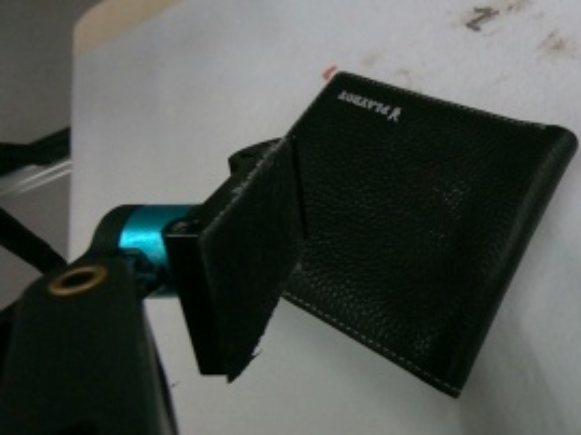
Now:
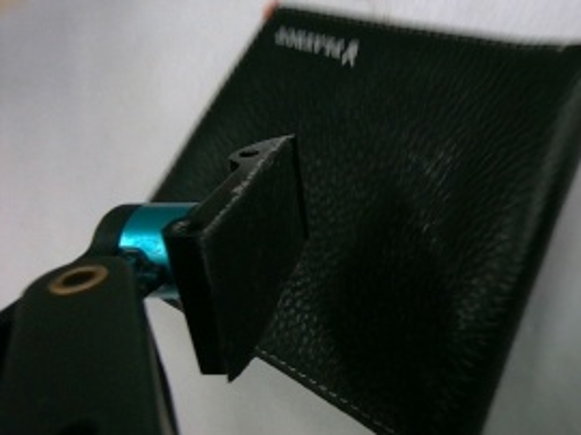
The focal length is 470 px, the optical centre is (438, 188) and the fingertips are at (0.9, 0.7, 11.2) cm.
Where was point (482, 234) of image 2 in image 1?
[480, 243]
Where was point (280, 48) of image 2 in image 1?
[342, 104]
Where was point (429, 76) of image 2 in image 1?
[451, 135]
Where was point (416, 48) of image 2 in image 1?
[443, 115]
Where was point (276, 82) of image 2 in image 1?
[338, 129]
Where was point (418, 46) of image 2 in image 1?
[444, 113]
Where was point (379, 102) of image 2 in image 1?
[414, 150]
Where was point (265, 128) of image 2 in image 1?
[329, 160]
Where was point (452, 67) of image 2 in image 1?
[468, 131]
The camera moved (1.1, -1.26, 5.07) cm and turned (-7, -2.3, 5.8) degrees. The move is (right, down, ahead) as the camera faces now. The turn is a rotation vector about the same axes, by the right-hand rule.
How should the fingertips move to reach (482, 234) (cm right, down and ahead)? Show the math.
Same point in image 1: (480, 243)
Lens distortion: small
With the camera's turn undone = (480, 243) rotated by (7, 2.3, -5.8) degrees = (501, 180)
Shift in y = 180 - 234 = -54 px
Pixels from centre = 180 - 188 = -8 px
Depth = (focal length · move down - pixels from centre · move ahead) / shift = (470 · (-1.26) - (-8) · 5.07) / (-54) = (-592.2 - (-40.56)) / (-54) = -551.64 / (-54) = 10.2 cm
Right of the camera = (x - centre x) · depth / focal length = (482 - 438) · 10.2 / 470 = 1.0 cm
Down from the camera = (y - centre y) · depth / focal length = (234 - 188) · 10.2 / 470 = 1.0 cm
Offset = (right, down, depth) - fingertips = (1.0, 1.0, 10.2) - (0.9, 0.7, 11.2) = (0.1, 0.3, -1.0) cm
If I closed now, would that point be between the fingertips? yes
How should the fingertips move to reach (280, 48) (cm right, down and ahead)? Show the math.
Same point in image 1: (342, 104)
Lens distortion: small
With the camera's turn undone = (342, 104) rotated by (7, 2.3, -5.8) degrees = (348, 54)
Shift in x = 348 - 280 = 68 px
Pixels from centre = 348 - 438 = -90 px
Depth = (focal length · move right - pixels from centre · move ahead) / shift = (470 · 1.1 - (-90) · 5.07) / 68 = (517 - (-456.3)) / 68 = 973.3 / 68 = 14.3 cm
Right of the camera = (x - centre x) · depth / focal length = (280 - 438) · 14.3 / 470 = -4.8 cm
Down from the camera = (y - centre y) · depth / focal length = (48 - 188) · 14.3 / 470 = -4.3 cm
Offset = (right, down, depth) - fingertips = (-4.8, -4.3, 14.3) - (0.9, 0.7, 11.2) = (-5.7, -5.0, 3.1) cm
If I closed now, would that point be between the fingertips? no
